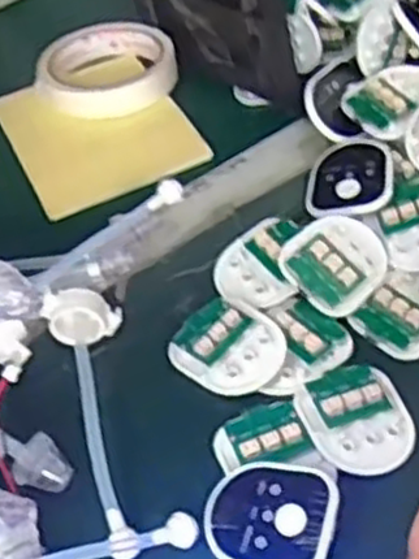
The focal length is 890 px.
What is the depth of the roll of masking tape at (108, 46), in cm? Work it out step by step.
Opposite edges: (34, 81), (176, 60)
Real span ≈ 10.0 cm
Span in pixels = √((176 - 34)² + (81 - 60)²) = 144 px
Depth = focal length × real span / span in pixels = 890 × 10.0 / 144 = 61.8 cm
